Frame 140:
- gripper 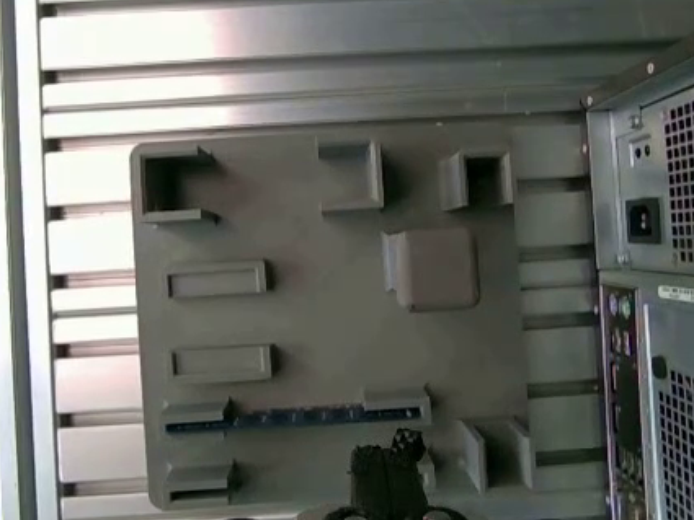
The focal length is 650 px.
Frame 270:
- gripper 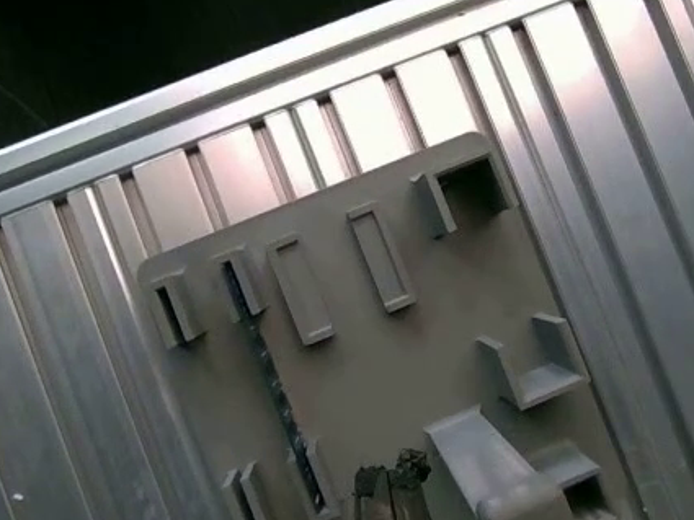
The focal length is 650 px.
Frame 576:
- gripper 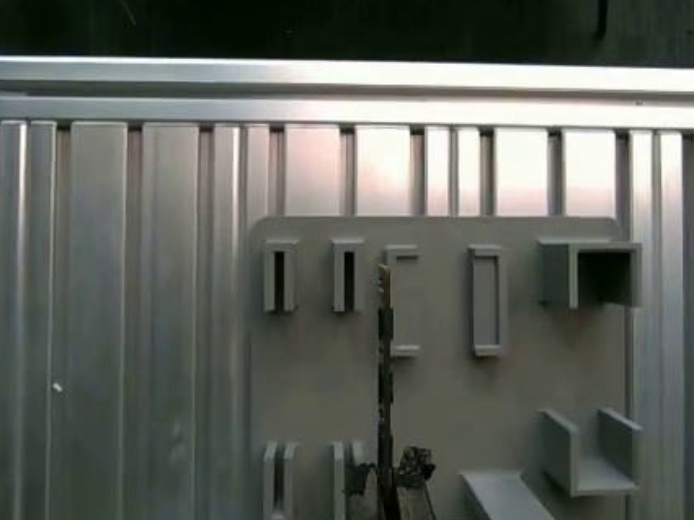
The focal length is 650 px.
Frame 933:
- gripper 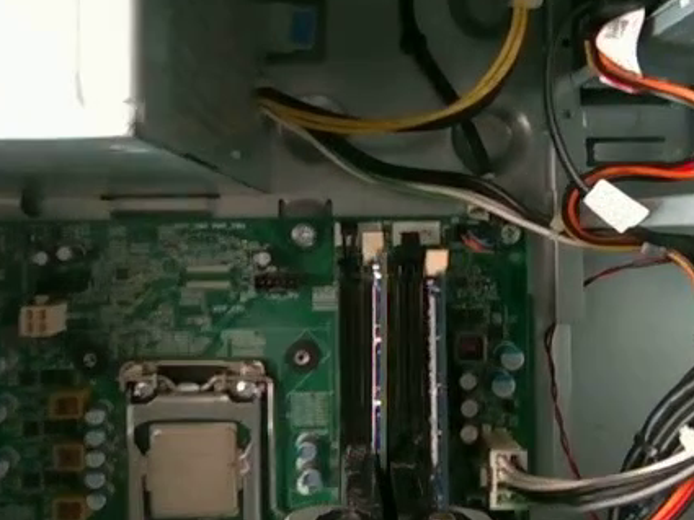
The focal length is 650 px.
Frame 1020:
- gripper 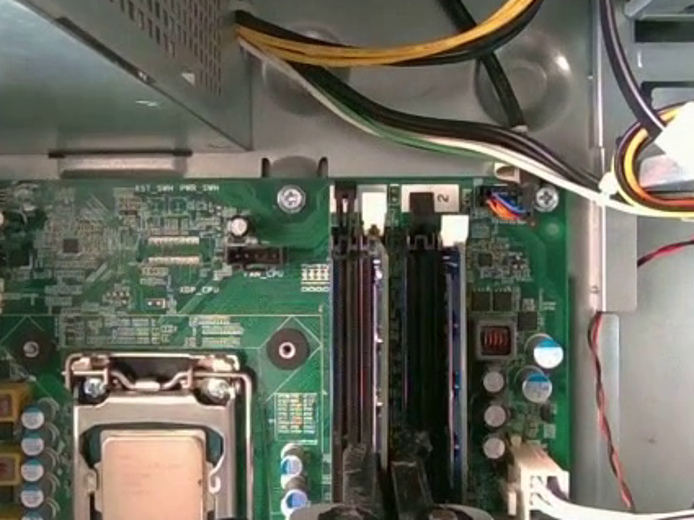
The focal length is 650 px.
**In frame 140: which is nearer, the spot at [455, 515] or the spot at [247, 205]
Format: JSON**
{"answer": "spot at [455, 515]"}

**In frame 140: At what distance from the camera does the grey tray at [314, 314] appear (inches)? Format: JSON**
{"answer_in": 14.4}

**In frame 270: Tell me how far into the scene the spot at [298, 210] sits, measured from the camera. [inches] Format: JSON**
{"answer_in": 13.9}

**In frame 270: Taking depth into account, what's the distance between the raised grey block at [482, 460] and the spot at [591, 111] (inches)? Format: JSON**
{"answer_in": 8.1}

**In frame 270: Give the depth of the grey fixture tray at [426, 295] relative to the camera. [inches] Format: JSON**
{"answer_in": 14.0}

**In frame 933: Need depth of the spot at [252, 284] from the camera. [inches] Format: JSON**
{"answer_in": 9.1}

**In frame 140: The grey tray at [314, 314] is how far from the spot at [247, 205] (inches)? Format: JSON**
{"answer_in": 2.8}

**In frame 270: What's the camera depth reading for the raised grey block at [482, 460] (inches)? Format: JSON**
{"answer_in": 11.0}

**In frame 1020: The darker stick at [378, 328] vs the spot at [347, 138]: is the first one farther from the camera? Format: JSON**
{"answer": false}

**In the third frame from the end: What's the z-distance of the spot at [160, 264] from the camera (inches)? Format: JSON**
{"answer_in": 14.0}

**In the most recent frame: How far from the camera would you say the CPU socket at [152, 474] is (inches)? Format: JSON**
{"answer_in": 7.2}

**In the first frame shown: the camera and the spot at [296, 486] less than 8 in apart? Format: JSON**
{"answer": false}

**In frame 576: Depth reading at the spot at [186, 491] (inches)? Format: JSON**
{"answer_in": 14.2}

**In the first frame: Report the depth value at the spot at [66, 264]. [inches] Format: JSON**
{"answer_in": 14.6}

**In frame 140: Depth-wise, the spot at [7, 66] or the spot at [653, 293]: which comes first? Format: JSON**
{"answer": "spot at [653, 293]"}

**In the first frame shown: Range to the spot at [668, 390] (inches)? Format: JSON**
{"answer_in": 11.8}

